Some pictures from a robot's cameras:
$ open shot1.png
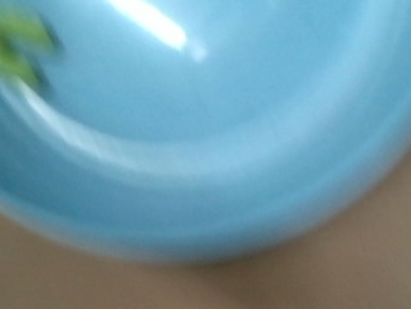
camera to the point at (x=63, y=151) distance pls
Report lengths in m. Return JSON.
{"result_m": 0.202}

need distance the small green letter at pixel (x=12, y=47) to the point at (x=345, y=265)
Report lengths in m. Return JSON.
{"result_m": 0.141}

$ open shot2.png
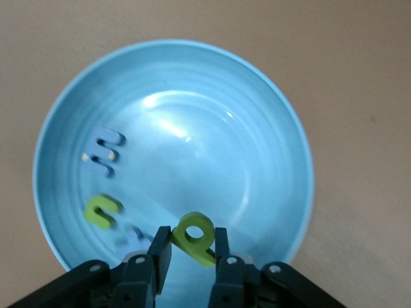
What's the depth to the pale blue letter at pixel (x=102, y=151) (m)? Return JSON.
{"result_m": 0.193}

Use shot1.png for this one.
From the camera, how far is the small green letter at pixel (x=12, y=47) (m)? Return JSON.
{"result_m": 0.206}

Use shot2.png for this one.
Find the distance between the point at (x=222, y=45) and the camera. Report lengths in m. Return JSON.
{"result_m": 0.198}

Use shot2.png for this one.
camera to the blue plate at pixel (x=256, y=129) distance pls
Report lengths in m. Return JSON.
{"result_m": 0.187}

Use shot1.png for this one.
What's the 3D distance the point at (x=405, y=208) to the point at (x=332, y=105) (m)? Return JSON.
{"result_m": 0.047}

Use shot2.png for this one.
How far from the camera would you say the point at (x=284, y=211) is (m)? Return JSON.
{"result_m": 0.181}

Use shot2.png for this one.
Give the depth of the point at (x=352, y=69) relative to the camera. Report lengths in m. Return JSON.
{"result_m": 0.194}

